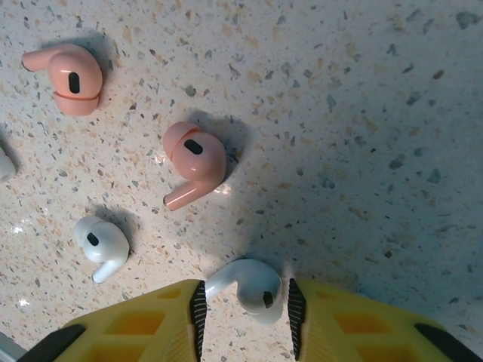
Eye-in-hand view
Input: What's the end-to-end length of the white earbud at (x=104, y=244)?
Output: 2.6 centimetres.
